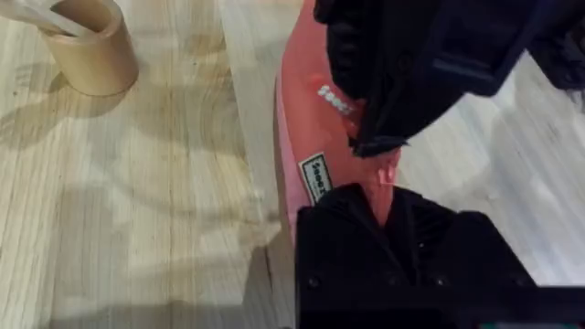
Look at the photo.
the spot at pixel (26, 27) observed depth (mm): 304
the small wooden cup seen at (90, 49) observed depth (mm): 243
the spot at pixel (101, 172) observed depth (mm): 253
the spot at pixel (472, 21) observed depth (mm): 90
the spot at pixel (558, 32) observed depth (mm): 420
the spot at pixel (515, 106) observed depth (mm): 373
